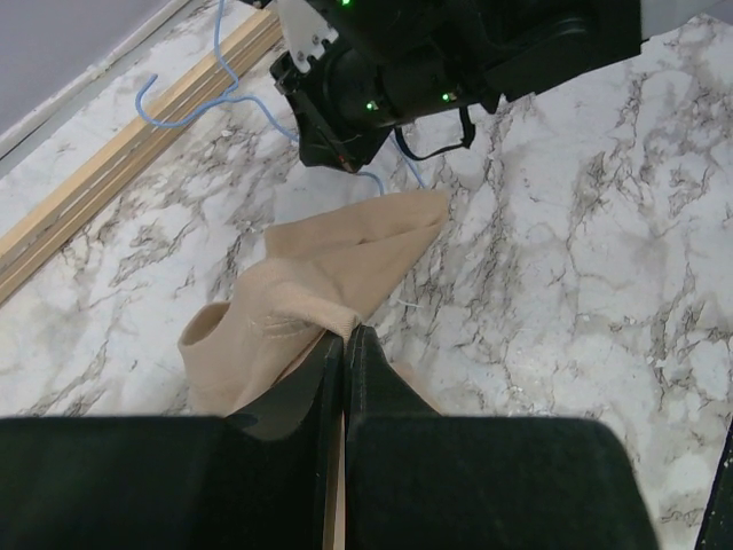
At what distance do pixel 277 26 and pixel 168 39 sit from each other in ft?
0.416

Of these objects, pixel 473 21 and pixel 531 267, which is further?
pixel 531 267

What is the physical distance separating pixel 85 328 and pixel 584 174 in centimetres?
51.6

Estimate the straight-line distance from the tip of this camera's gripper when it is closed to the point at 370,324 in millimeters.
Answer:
261

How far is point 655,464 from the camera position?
15.05 inches

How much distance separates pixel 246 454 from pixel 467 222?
1.424 ft

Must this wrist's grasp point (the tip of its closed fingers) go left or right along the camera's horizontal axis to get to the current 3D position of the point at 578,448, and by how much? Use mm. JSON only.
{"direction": "right", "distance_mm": 22}

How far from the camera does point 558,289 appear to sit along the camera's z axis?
434 millimetres

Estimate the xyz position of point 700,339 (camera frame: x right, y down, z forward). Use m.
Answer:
(0.316, 0.056, 0.426)

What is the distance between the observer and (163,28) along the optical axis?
20.55 inches

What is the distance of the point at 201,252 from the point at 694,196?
521mm

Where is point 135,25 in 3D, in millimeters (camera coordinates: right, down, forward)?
(-275, -298, 519)

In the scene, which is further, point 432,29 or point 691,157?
point 691,157

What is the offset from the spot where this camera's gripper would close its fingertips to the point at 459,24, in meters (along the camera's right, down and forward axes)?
(0.053, -0.150, 0.080)

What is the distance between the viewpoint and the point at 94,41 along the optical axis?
492 mm

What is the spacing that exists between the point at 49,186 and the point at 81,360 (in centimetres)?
18.4

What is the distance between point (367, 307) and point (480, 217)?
15.3cm

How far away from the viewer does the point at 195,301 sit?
0.405 meters

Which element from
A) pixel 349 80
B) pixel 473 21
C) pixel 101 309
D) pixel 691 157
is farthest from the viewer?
pixel 691 157

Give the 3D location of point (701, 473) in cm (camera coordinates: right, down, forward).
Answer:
(28.5, 16.6, 38.2)

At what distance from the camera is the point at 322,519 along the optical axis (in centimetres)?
6.8

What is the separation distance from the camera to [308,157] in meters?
0.409

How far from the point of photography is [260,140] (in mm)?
471

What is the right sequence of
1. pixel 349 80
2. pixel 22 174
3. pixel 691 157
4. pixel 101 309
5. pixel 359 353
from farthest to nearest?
pixel 691 157
pixel 22 174
pixel 101 309
pixel 349 80
pixel 359 353

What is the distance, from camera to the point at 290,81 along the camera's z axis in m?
0.304

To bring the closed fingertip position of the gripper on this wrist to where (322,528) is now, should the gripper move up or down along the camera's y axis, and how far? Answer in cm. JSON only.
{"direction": "down", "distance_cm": 2.0}

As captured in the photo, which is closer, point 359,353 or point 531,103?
point 359,353
